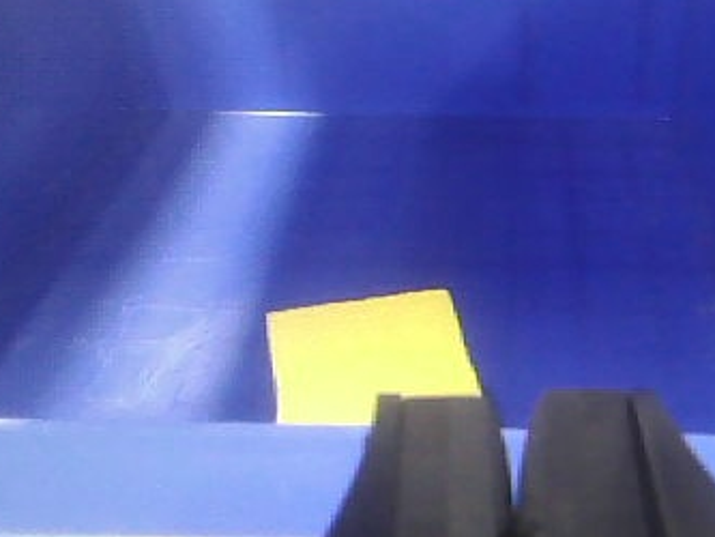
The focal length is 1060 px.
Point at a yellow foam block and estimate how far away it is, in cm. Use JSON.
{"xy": [342, 353], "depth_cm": 32.4}
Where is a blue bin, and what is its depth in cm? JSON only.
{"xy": [224, 67], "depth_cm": 58.9}
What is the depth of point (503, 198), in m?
0.525
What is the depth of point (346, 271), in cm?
46.9
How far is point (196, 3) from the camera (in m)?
0.573
